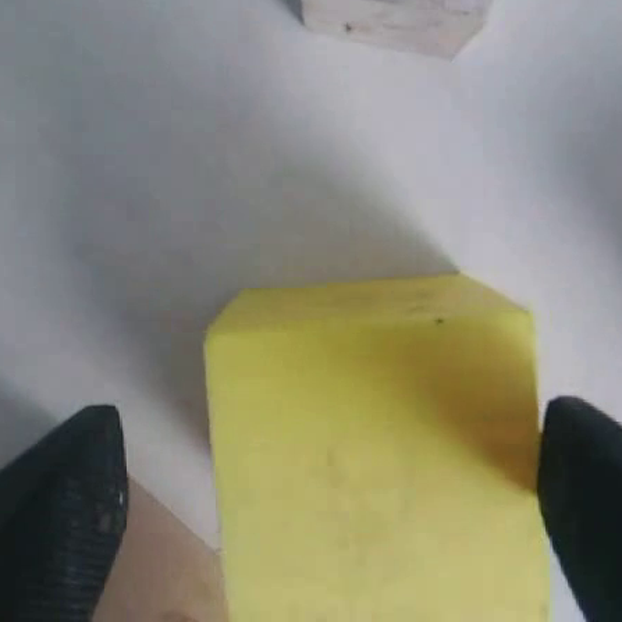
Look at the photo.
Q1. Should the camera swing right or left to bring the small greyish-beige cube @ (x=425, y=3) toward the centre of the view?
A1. Right

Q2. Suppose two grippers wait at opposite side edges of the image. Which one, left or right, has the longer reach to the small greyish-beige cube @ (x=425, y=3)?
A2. Left

